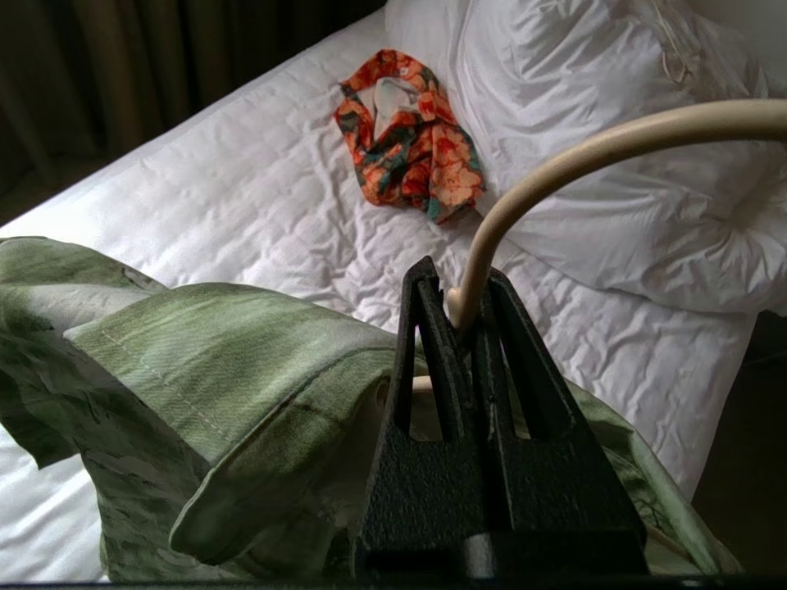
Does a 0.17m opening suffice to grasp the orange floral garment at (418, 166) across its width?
no

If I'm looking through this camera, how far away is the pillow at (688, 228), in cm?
97.7cm

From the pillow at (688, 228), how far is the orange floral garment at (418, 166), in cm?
51.7cm

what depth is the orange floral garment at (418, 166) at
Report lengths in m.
1.015m

